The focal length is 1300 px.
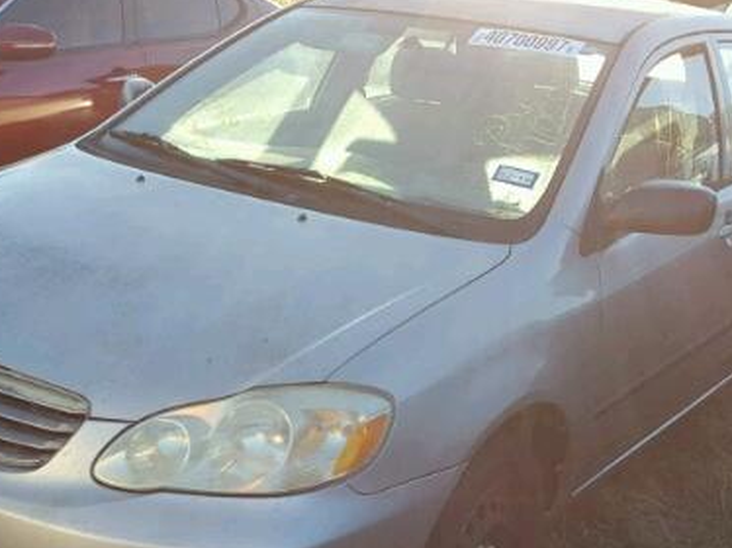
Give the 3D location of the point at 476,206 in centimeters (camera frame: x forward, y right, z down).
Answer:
(333, 28, -17)

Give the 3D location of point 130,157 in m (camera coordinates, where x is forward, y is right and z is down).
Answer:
(3.71, -0.67, -0.33)

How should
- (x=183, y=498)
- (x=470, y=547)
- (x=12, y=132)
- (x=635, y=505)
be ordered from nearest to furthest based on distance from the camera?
(x=183, y=498) → (x=470, y=547) → (x=635, y=505) → (x=12, y=132)

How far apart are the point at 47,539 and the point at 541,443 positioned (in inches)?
52.9

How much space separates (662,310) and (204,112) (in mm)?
1473

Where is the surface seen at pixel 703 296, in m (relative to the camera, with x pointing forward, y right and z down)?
(3.96, 1.01, 0.07)

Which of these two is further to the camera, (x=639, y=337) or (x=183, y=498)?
(x=639, y=337)

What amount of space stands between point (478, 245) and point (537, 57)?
0.83 metres

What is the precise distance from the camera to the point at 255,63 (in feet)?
13.5

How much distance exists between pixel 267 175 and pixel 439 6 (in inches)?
34.8

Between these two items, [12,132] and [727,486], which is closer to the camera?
[727,486]

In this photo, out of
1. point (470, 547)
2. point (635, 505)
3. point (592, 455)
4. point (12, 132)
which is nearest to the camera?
point (470, 547)

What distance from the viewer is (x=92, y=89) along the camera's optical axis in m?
6.00

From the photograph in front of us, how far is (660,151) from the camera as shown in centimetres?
379

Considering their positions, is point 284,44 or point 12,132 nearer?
point 284,44

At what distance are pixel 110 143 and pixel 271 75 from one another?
1.82 ft

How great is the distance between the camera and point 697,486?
14.2 feet

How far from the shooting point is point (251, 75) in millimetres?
4076

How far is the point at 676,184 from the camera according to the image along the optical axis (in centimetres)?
335

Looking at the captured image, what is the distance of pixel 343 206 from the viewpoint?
334 cm

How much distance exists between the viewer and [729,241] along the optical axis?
13.4ft

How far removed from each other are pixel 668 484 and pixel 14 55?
10.5ft

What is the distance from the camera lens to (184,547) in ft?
7.88
